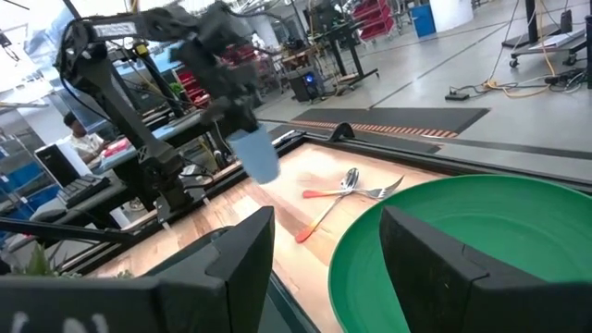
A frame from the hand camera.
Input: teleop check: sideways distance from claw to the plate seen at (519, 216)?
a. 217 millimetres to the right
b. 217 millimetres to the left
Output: a
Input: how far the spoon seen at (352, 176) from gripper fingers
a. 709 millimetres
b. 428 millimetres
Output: b
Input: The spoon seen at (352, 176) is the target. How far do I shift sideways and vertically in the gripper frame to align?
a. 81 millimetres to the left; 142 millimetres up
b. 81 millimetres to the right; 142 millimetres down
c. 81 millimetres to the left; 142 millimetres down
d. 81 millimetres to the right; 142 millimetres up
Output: b
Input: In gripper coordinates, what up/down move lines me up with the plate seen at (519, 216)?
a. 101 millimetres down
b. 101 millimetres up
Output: a
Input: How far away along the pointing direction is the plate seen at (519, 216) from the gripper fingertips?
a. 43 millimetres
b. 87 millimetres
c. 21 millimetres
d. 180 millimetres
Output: d
